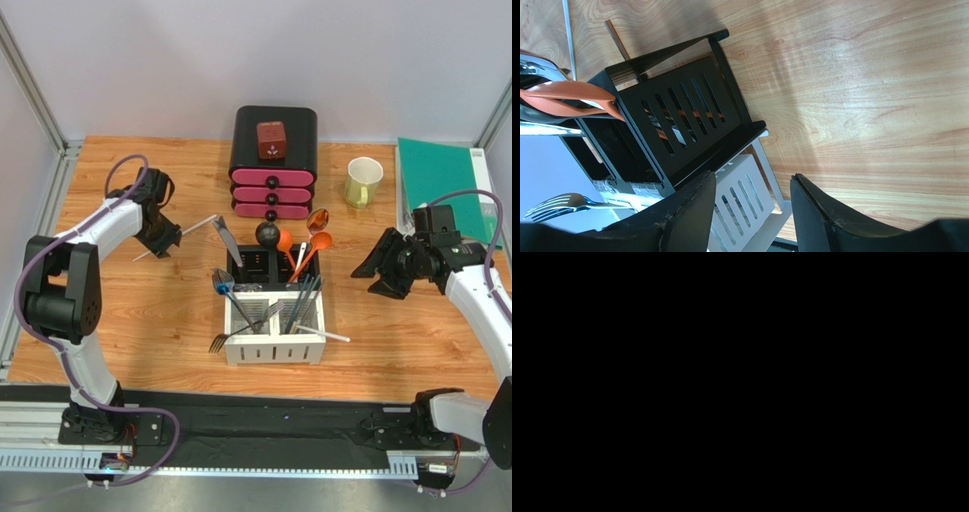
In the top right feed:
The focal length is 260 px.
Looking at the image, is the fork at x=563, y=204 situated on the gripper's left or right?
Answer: I'm going with left.
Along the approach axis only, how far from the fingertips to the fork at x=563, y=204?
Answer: Approx. 5.3 centimeters.
